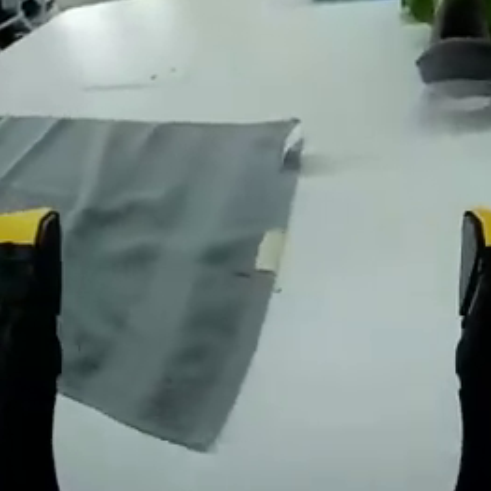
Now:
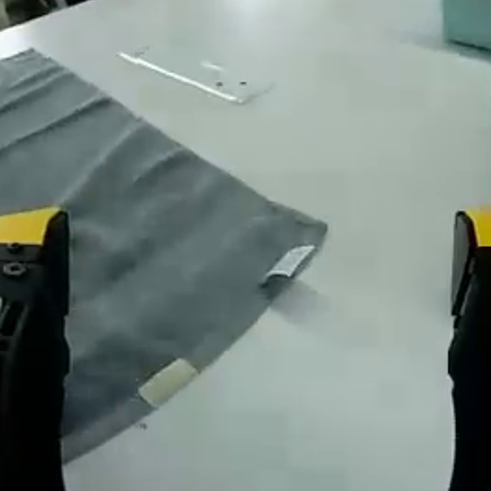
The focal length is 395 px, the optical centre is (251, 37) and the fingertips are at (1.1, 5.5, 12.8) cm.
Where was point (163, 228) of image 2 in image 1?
[188, 169]
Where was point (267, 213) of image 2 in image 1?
[254, 130]
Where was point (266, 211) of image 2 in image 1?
[252, 129]
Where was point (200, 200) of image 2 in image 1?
[203, 142]
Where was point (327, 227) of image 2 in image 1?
[299, 119]
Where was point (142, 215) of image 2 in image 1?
[163, 170]
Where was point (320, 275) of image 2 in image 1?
[317, 145]
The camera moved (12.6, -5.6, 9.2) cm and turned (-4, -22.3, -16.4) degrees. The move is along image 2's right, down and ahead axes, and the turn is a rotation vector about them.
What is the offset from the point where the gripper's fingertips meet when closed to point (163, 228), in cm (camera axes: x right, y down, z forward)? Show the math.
Same point in image 1: (188, 169)
Lens distortion: significant, but it mostly cancels in the depth
With the camera's turn undone = (188, 169) rotated by (4, 22.3, 16.4) degrees = (311, 138)
Disparity in x = 311 − 163 = 148 px
Pixels from centre = 311 − 251 = 60 px
Depth = (focal length × move right − pixels from centre × move ahead) / disparity = (395 × 12.6 − 60 × 9.2) / 148 = (4977 − 552) / 148 = 4425 / 148 = 29.9 cm
Right of the camera ≈ -7.4 cm
Down from the camera ≈ 16.1 cm
Offset = (right, down, depth) − fingertips = (-7.4, 16.1, 29.9) − (1.1, 5.5, 12.8) = (-8.5, 10.6, 17.1) cm
Between the fingers? no
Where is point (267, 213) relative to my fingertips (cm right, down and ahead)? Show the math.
Same point in image 1: (254, 130)
Lens distortion: significant, but it mostly cancels in the depth
With the camera's turn undone = (254, 130) rotated by (4, 22.3, 16.4) degrees = (388, 127)
Disparity in x = 388 − 267 = 121 px
Pixels from centre = 388 − 251 = 137 px
Depth = (focal length × move right − pixels from centre × move ahead) / disparity = (395 × 12.6 − 137 × 9.2) / 121 = (4977 − 1260.4) / 121 = 3716.6 / 121 = 30.7 cm
Right of the camera ≈ 1.4 cm
Down from the camera ≈ 14.8 cm
Offset = (right, down, depth) − fingertips = (1.4, 14.8, 30.7) − (1.1, 5.5, 12.8) = (0.3, 9.3, 17.9) cm
Between the fingers? no
